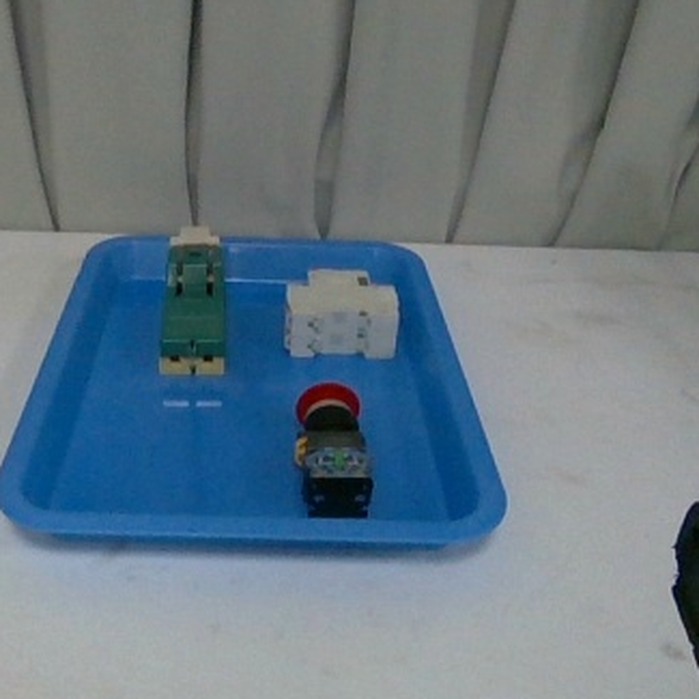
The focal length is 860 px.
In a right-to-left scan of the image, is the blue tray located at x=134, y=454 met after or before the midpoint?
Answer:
after
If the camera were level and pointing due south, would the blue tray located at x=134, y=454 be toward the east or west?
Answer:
east
